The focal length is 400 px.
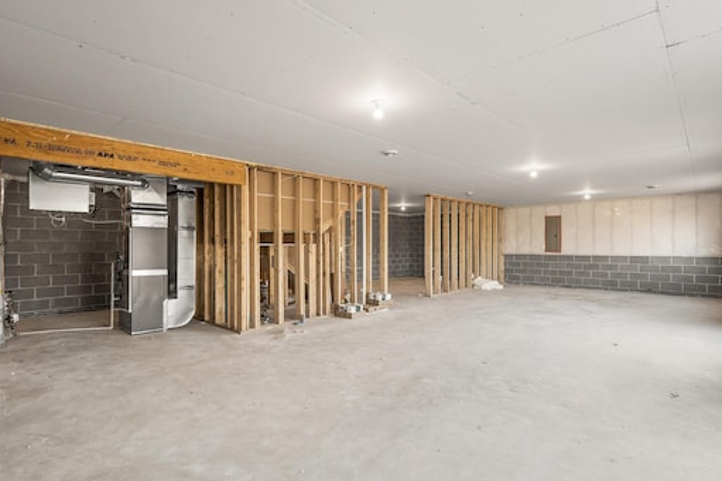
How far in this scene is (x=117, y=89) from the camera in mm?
2976

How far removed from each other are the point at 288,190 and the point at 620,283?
849 centimetres

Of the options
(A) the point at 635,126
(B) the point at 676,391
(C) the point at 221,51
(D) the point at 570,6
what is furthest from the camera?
(A) the point at 635,126

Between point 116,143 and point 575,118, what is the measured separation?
461 cm

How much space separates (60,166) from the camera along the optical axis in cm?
471

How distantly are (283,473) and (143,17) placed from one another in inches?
94.9

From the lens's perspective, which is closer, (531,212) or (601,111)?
(601,111)

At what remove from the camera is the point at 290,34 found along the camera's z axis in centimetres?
224

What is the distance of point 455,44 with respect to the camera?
2.36 meters

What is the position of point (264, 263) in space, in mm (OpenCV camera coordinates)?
(-1627, 411, 6739)

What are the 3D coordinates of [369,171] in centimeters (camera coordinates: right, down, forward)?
(13, -105, 626)

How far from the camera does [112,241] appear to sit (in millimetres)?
7247

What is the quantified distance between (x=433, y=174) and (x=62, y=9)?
5.29 m

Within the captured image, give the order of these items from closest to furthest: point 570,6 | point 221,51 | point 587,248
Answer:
point 570,6, point 221,51, point 587,248

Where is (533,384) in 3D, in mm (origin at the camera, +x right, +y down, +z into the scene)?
(1423, 1190, 3234)

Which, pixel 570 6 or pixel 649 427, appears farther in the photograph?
pixel 649 427

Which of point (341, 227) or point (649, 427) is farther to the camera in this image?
point (341, 227)

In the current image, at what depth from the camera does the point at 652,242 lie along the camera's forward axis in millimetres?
9332

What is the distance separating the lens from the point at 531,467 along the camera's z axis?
2007 mm

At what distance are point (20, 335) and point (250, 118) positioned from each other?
13.9 feet

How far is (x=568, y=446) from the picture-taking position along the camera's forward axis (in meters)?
2.22

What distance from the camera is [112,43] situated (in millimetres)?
2322

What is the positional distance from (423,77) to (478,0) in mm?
870
